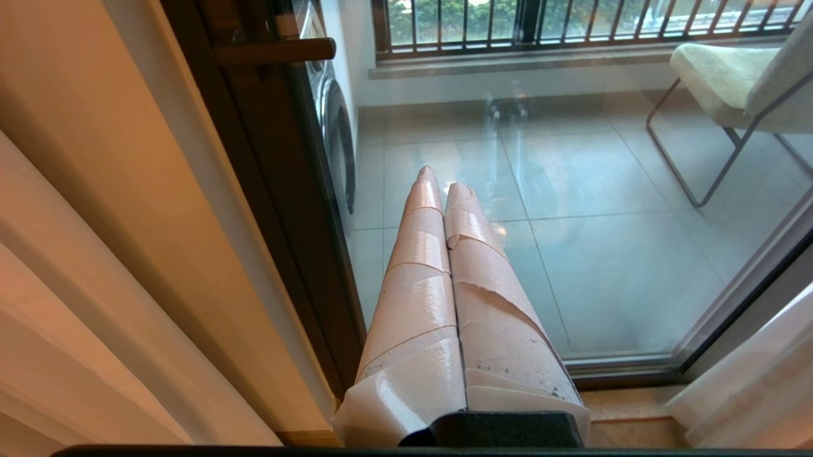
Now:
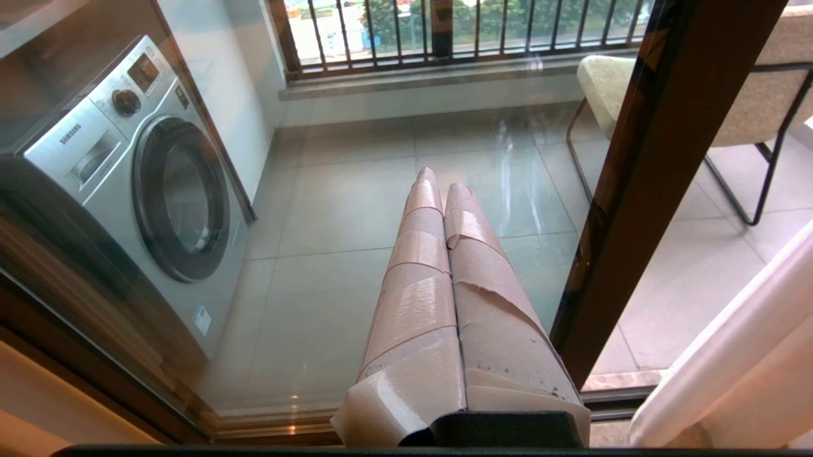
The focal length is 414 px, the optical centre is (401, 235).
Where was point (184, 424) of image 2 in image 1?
[330, 350]
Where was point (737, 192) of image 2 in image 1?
out of view
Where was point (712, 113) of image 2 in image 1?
out of view
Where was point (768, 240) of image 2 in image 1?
out of view
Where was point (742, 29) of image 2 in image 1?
out of view
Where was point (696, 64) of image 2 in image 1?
out of view
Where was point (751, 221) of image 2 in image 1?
out of view
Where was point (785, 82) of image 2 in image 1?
out of view
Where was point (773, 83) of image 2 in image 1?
out of view
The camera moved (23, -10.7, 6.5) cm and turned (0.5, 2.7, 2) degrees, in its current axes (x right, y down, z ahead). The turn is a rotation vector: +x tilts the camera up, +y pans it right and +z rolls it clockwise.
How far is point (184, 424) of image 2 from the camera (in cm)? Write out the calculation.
Same point in image 1: (330, 350)
Lens distortion: small
Corrected for the turn = (330, 350) rotated by (-0.5, -2.7, -2) degrees = (314, 358)
Disparity in x = 314 - 184 = 130 px
Pixels from centre = 314 - 401 = -87 px
Depth = (focal length × move right - pixels from centre × move ahead) / disparity = (414 × 23 - (-87) × 6.5) / 130 = (9522 - (-565.5)) / 130 = 10087.5 / 130 = 77.6 cm
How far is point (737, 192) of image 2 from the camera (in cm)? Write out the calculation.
Same point in image 1: out of view, so can't triangulate
Estimated depth ≈ 160.0 cm
